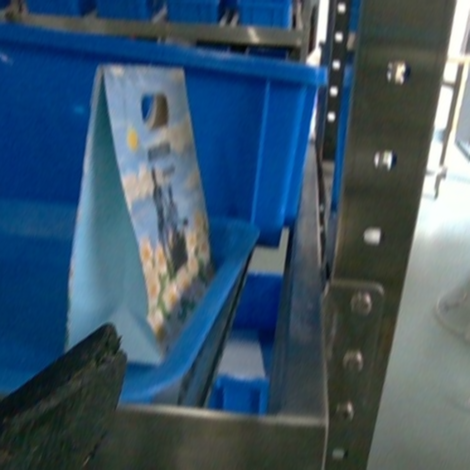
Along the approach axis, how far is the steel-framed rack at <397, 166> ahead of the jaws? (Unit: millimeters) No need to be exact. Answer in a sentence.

That'd be 193 mm.

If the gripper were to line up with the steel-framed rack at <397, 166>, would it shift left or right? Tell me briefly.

Confirmed: right.

